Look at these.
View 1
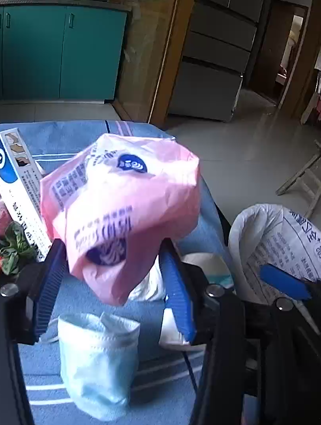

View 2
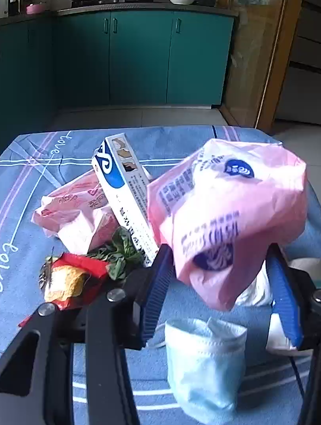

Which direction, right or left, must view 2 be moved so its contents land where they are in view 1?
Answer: left
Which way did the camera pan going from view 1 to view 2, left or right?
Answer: left
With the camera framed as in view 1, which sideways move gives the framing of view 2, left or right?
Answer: left
